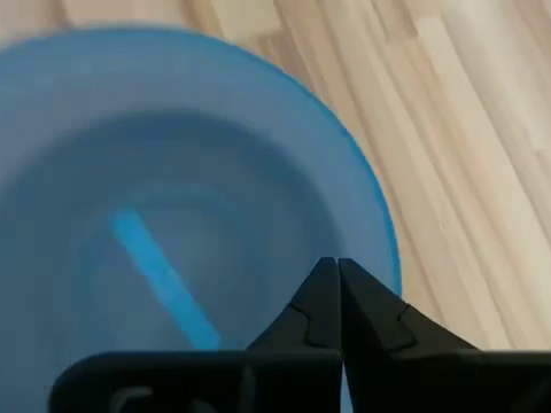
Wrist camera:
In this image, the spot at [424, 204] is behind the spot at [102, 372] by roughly 20.6 centimetres.
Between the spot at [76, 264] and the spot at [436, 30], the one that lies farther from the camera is the spot at [436, 30].
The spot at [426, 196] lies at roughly 24.3 centimetres from the camera.
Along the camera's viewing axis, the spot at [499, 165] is 25.2 centimetres out.
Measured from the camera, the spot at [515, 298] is 23.1 centimetres away.
